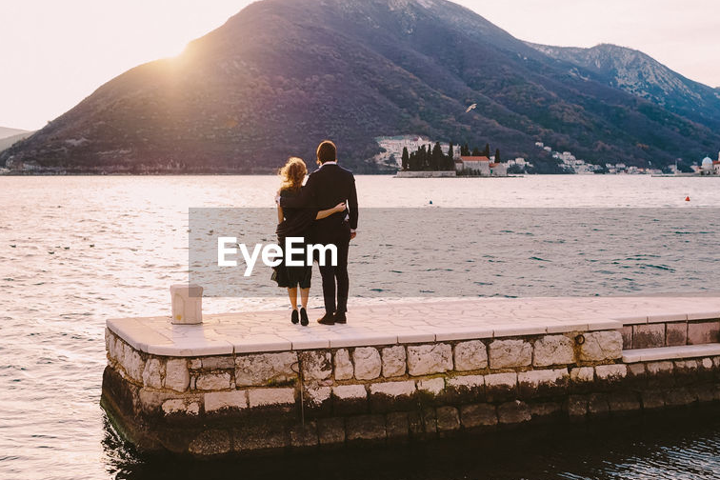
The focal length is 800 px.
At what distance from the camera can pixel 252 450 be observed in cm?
986

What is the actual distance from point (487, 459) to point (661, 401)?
3.27 meters

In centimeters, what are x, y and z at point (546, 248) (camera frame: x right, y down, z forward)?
(1110, 50, 4731)

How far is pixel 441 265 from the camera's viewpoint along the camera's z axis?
38.4m

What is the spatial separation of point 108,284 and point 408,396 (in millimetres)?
22547

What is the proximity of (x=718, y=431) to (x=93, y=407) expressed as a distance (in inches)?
387

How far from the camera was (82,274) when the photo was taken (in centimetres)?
3425

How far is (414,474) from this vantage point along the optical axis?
964 centimetres

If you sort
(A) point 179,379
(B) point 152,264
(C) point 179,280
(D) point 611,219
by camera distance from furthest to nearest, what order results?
(D) point 611,219, (B) point 152,264, (C) point 179,280, (A) point 179,379

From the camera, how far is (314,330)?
36.1 feet

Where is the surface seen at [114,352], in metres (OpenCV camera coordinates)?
(-3.66, 1.69, 11.92)

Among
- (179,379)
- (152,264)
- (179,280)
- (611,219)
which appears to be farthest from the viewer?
(611,219)

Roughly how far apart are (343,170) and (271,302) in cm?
1303

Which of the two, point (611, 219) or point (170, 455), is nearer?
point (170, 455)

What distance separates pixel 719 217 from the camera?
7903cm

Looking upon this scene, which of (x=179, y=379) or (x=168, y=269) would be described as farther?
(x=168, y=269)

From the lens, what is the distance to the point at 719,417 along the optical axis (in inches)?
468

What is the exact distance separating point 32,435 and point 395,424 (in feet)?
18.1

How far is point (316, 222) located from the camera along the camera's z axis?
11.4m

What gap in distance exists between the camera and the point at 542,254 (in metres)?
43.3

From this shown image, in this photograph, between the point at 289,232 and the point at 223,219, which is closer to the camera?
the point at 289,232

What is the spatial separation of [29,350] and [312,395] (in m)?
10.8

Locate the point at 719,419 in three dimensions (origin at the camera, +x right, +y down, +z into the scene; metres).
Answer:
(5.39, 2.69, 11.83)
